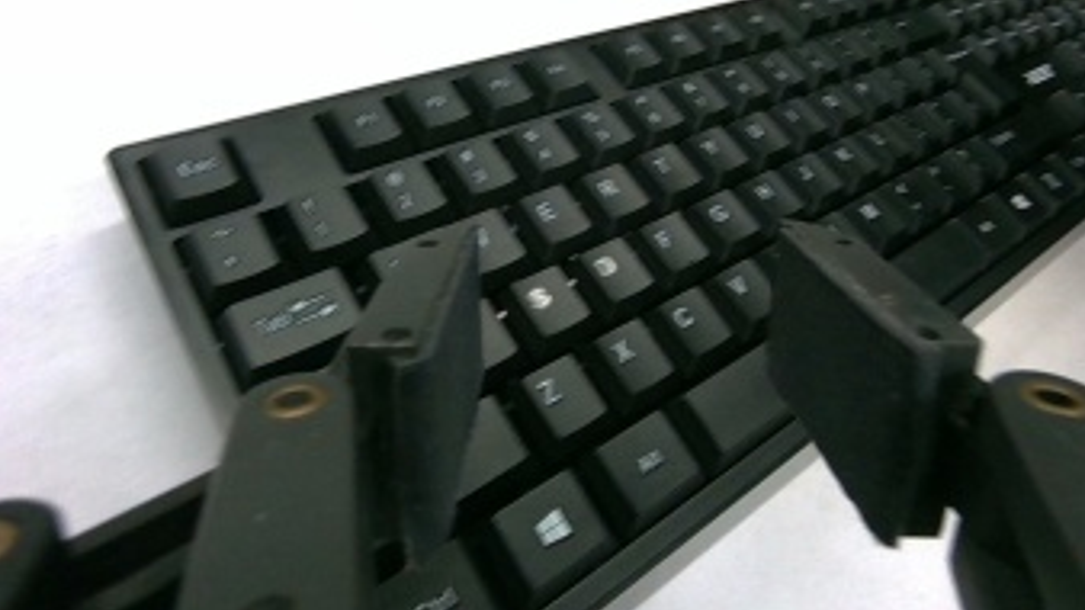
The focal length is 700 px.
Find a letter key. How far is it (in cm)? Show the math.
Position in the image: (621, 268)
Edges: (598, 249), (629, 312)
Size in the image = sqrt((629 - 598)^2 + (312 - 249)^2) = 70 px
Actual size ≈ 1.6 cm
Depth = focal length * actual size / size in the image = 700 * 1.6 / 70 = 16.0 cm
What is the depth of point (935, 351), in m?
0.067
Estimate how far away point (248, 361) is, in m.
0.126
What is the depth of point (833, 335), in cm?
8.3
